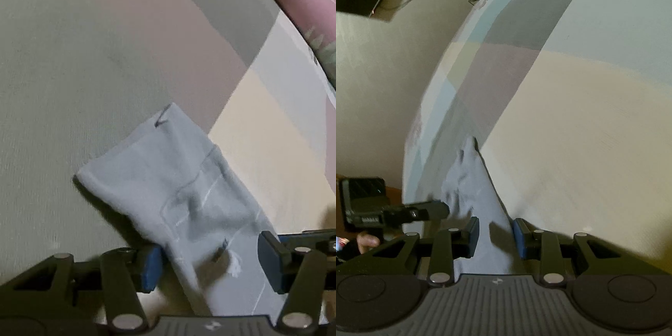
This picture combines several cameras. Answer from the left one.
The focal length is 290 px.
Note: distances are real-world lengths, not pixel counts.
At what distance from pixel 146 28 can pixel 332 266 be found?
0.612 feet

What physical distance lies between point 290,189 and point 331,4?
48.1 cm

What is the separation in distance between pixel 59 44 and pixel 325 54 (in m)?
0.551

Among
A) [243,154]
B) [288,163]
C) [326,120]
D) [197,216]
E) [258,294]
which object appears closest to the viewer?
[197,216]

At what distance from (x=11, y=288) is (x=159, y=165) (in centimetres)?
9.7

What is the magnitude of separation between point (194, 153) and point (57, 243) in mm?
92

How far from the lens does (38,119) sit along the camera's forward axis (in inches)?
4.82

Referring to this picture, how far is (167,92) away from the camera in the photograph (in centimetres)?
18.3

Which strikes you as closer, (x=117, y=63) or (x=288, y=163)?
(x=117, y=63)

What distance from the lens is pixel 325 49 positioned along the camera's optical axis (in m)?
0.492

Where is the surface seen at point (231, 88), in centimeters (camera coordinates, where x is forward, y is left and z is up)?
(23.6, -5.3, 6.8)

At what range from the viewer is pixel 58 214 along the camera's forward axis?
0.381 ft

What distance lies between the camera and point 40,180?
11.5cm

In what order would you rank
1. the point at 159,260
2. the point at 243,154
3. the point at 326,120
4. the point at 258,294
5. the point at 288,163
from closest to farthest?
1. the point at 159,260
2. the point at 258,294
3. the point at 243,154
4. the point at 288,163
5. the point at 326,120

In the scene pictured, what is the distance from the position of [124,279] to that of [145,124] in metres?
0.096

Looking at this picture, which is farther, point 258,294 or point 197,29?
point 197,29

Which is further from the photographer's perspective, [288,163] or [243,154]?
[288,163]

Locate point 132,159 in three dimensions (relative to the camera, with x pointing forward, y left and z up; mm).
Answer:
(145, 18, 4)

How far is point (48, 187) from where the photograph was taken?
0.384 feet

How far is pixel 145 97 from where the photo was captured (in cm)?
16.9

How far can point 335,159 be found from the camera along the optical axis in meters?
0.375

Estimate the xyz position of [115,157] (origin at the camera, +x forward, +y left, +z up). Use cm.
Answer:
(14.1, 2.6, 0.5)

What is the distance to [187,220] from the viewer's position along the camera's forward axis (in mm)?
150
